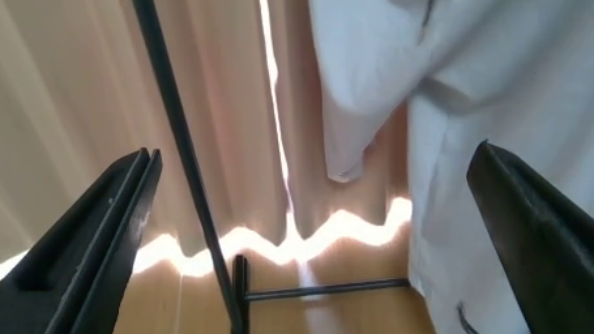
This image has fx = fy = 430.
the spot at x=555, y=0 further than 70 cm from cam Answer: No.
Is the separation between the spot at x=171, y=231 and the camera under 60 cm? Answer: No.
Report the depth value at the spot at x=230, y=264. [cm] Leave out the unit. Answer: 103.7
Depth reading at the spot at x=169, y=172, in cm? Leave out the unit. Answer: 91.6
